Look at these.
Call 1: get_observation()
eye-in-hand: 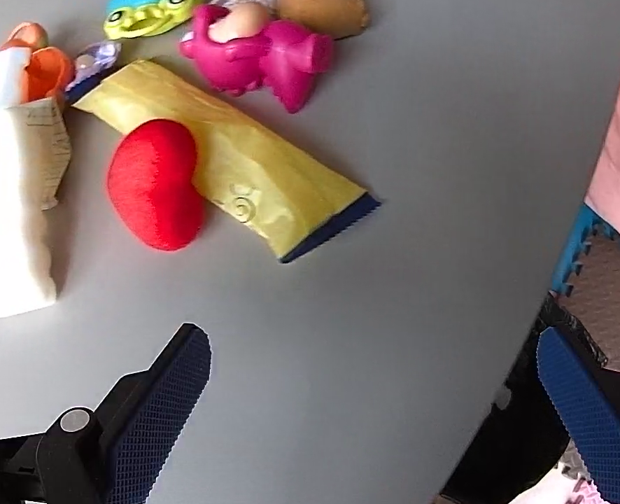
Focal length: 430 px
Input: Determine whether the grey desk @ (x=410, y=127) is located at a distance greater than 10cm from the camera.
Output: yep
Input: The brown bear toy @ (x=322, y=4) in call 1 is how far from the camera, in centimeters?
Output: 17.6cm
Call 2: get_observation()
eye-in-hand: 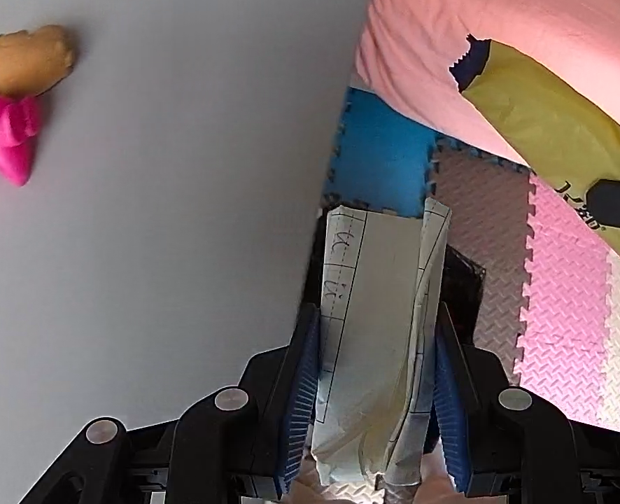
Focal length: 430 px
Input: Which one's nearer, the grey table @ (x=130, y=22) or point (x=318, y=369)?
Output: point (x=318, y=369)
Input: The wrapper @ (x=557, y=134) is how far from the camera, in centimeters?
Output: 16.1cm
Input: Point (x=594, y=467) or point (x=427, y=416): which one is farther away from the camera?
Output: point (x=427, y=416)
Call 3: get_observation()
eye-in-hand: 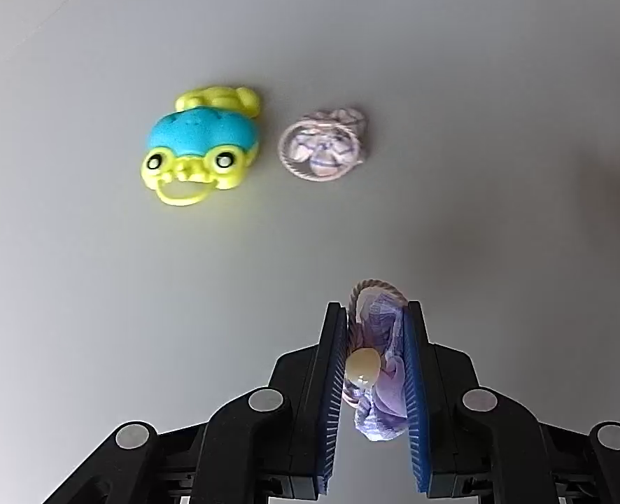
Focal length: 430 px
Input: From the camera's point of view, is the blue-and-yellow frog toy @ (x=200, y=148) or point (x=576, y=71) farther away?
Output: point (x=576, y=71)
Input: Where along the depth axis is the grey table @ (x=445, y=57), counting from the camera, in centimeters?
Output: 22.4cm
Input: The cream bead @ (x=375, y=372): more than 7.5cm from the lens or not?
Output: yep
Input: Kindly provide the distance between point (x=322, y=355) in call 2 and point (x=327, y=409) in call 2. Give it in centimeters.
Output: 1.5cm
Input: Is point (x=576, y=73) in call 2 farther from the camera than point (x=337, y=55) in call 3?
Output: yep
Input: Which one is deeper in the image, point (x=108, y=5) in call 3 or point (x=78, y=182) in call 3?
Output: point (x=108, y=5) in call 3
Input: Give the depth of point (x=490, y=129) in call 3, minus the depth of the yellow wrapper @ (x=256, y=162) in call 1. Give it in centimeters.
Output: 5.3cm
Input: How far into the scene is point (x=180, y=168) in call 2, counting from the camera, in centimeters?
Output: 18.3cm
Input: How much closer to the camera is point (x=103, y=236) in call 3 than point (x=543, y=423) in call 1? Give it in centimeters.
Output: 46.7cm
